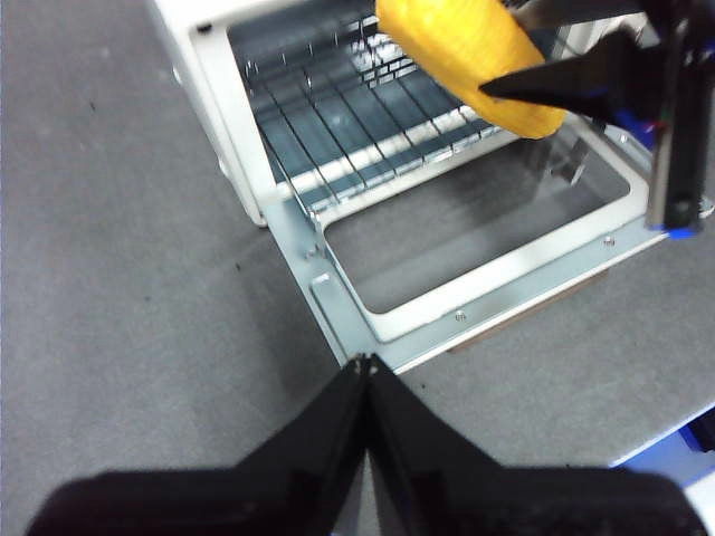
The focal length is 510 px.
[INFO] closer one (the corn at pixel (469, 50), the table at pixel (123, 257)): corn
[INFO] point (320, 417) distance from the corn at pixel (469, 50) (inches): 9.5
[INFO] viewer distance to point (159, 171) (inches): 18.2
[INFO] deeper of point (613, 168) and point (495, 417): point (613, 168)
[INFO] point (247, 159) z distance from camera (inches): 13.1
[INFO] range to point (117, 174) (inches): 18.2
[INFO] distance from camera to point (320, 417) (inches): 3.7
